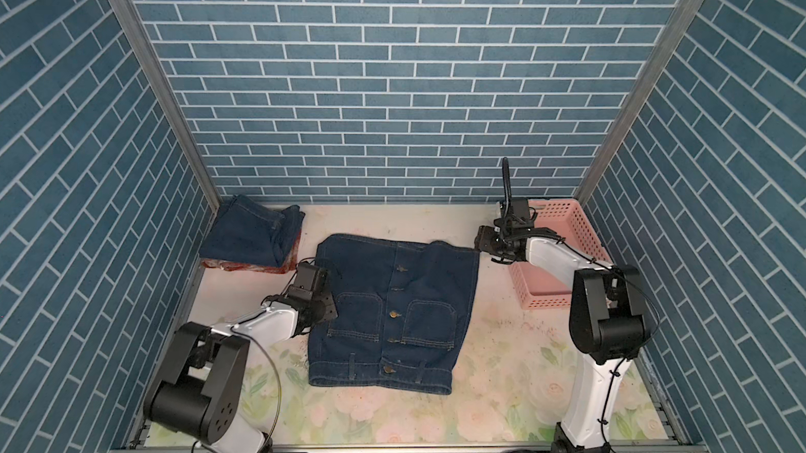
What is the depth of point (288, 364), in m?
0.897
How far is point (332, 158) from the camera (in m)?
1.145
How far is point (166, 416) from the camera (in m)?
0.454
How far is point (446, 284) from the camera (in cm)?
102.9
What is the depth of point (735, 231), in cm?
71.6
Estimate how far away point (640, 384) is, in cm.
87.8
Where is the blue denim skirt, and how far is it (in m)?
(244, 231), 1.060 m
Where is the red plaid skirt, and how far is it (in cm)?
(281, 269), 105.1 cm
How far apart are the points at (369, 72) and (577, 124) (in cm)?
59.8
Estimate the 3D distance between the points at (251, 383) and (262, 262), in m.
0.319
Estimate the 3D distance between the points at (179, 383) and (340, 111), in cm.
77.1
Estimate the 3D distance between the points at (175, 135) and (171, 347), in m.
0.761
